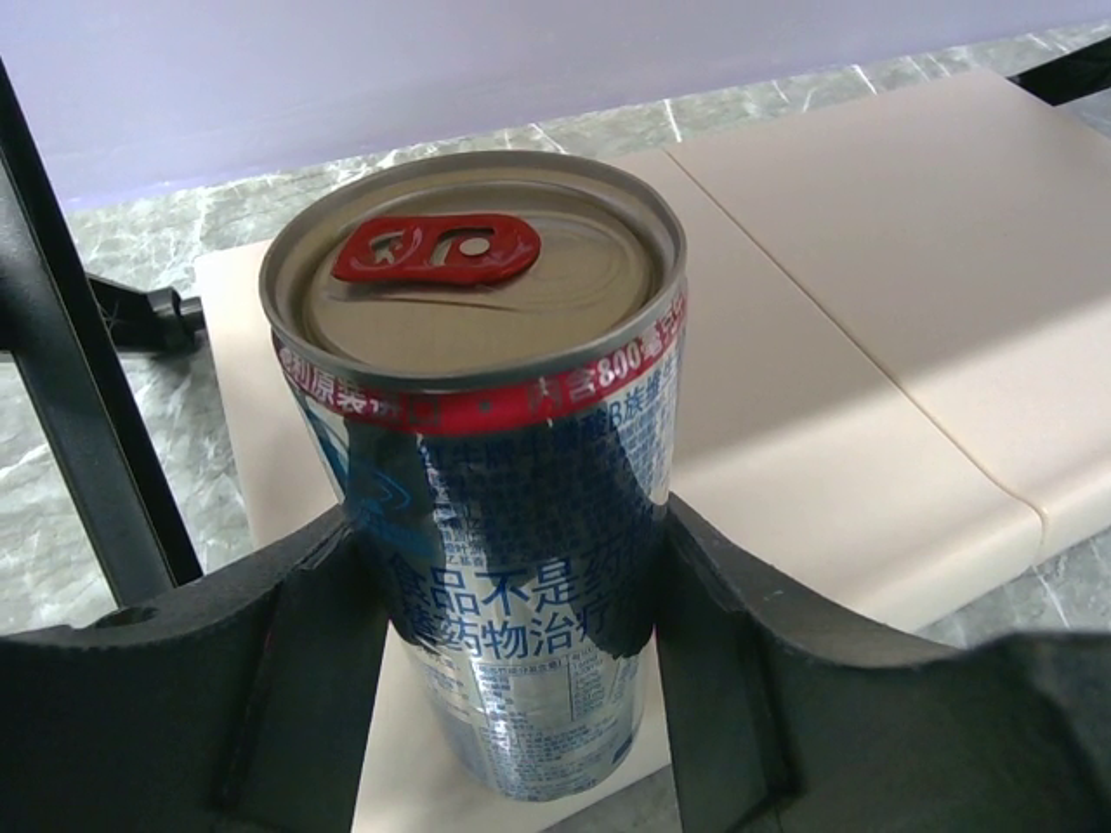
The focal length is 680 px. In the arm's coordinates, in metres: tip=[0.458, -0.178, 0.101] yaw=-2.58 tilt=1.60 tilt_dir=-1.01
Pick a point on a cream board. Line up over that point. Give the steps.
Cream board: at (811, 460)
Where the gripper would land: (526, 501)
Gap right in the image ≈ 0.093 m
Gap up in the image ≈ 0.058 m
Image right, in the arm's axes = (cos(yaw), sin(yaw)) = (cos(-2.58), sin(-2.58)) = (-0.846, -0.533)
Image up, in the arm's axes = (-sin(yaw), cos(yaw)) = (0.533, -0.846)
Move = gap right × image right + gap up × image up = 0.093 × (-0.846, -0.533) + 0.058 × (0.533, -0.846) = (-0.048, -0.099) m
Goal = tip + move = (0.458, -0.178) + (-0.048, -0.099) = (0.410, -0.277) m
Length of the move = √((-0.048)² + (-0.099)²) = 0.110 m
Lined up to begin with (within 0.02 m)? 0.110 ≥ 0.02, so no
